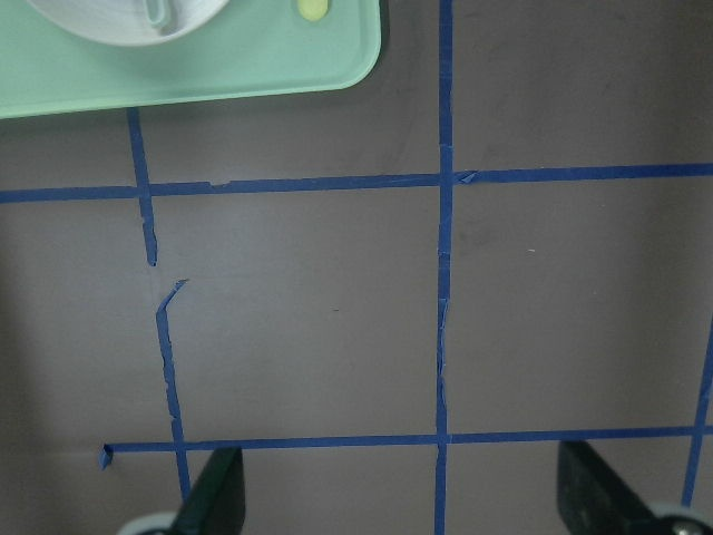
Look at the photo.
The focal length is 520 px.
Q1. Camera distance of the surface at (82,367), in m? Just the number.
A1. 0.460

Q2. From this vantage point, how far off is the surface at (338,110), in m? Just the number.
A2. 0.400

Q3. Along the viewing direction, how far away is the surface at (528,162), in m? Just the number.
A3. 0.411

